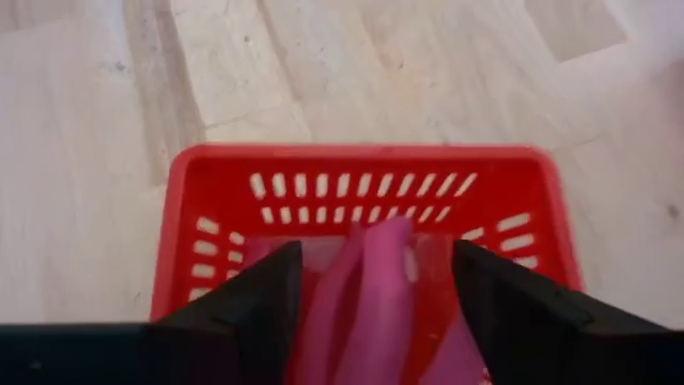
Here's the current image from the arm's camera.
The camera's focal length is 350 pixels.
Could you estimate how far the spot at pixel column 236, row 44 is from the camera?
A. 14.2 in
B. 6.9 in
B.
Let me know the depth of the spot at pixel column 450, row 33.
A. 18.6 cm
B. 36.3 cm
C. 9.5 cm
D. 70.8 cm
A.
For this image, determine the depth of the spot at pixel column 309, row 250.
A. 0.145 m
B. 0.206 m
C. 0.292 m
A.
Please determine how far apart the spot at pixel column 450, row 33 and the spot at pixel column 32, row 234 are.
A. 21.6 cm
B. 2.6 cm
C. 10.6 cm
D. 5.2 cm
A.
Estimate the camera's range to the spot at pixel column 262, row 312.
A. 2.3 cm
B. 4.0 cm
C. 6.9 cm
C.
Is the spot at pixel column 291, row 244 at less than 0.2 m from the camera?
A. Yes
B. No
A.
